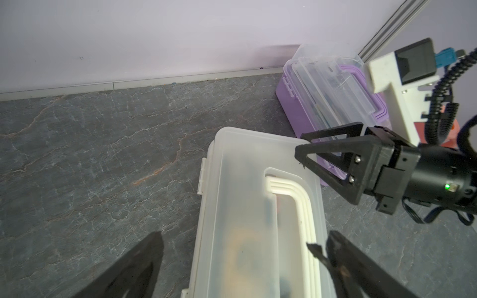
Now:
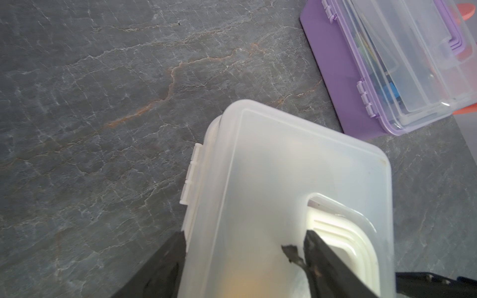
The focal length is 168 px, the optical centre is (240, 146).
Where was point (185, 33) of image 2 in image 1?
[190, 113]
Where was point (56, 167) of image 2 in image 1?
[97, 215]
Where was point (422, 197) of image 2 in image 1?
[398, 233]
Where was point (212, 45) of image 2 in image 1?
[209, 119]
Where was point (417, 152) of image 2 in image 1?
hidden
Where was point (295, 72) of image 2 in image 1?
[272, 133]
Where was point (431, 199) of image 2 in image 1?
[408, 236]
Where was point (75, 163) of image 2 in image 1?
[110, 212]
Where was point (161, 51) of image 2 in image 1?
[172, 127]
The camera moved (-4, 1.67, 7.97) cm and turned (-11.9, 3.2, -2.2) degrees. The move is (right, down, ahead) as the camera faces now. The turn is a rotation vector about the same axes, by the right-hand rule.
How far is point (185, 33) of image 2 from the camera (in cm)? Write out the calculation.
In image 1: (190, 113)
Lens distortion: small, but non-square pixels can throw off triangulation
Depth by eye: about 25.2 cm
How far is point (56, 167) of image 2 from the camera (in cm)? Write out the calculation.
In image 1: (97, 215)
Lens distortion: small
Without the rotation = (97, 215) rotated by (11.9, -3.2, 2.2) degrees = (87, 174)
Parallax in x = 87 - 56 = 31 px
Pixels from centre = 87 - 240 = -153 px
Depth = (focal length * move right - pixels from centre * move ahead) / parallax = (168 * (-4) - (-153) * 7.97) / 31 = (-672 - (-1219.41)) / 31 = 547.41 / 31 = 17.7 cm
